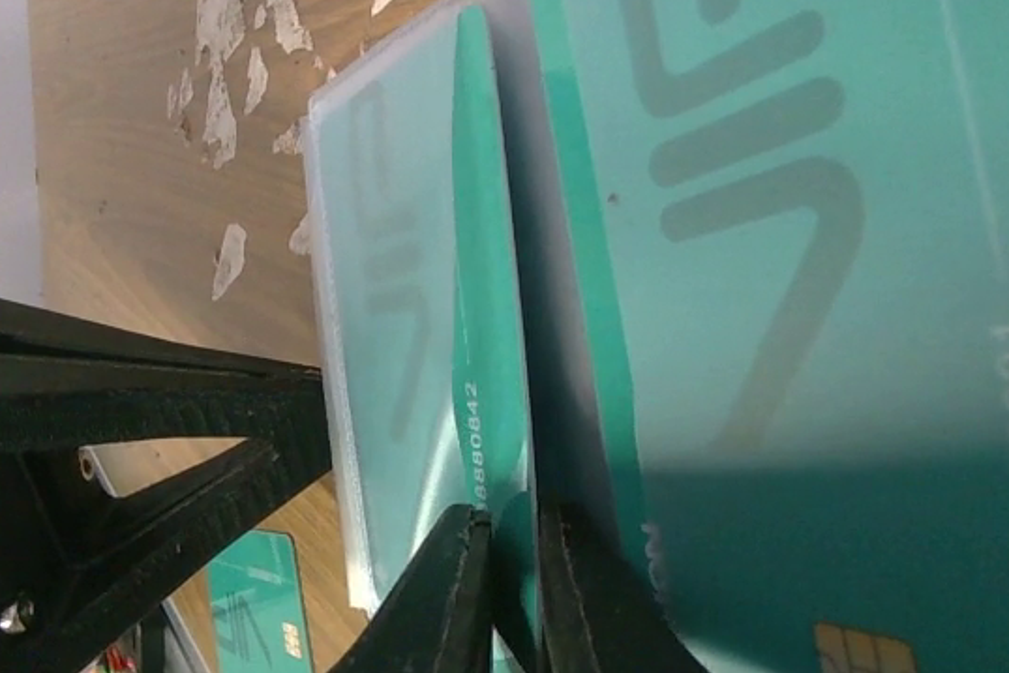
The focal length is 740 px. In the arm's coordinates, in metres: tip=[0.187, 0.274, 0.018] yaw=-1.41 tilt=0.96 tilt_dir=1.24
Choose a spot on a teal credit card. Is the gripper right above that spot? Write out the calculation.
Teal credit card: pixel (826, 57)
Spot straight below the gripper: (518, 545)
Error right in the picture ≈ 0.043 m
Error up in the picture ≈ 0.053 m
Picture right, in the arm's axes = (cos(yaw), sin(yaw)) = (cos(-1.41), sin(-1.41)) = (0.160, -0.987)
Picture up, in the arm's axes = (-sin(yaw), cos(yaw)) = (0.987, 0.160)
Move = error right * picture right + error up * picture up = 0.043 * (0.160, -0.987) + 0.053 * (0.987, 0.160) = (0.059, -0.034) m
Target = tip + move = (0.187, 0.274) + (0.059, -0.034) = (0.246, 0.240) m
Length of the move = sqrt(0.059^2 + (-0.034)^2) = 0.068 m
Lined up (within 0.02 m)? 0.068 >= 0.02, so no
